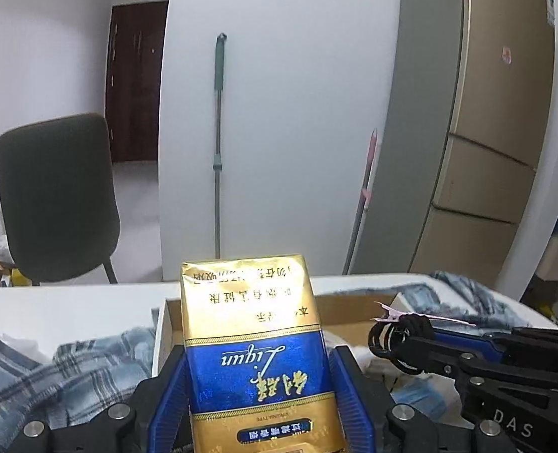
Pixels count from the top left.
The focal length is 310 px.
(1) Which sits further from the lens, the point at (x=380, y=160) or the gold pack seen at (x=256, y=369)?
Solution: The point at (x=380, y=160).
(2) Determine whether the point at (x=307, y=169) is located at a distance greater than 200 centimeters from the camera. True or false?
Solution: False.
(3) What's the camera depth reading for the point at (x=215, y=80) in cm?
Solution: 110.8 centimeters.
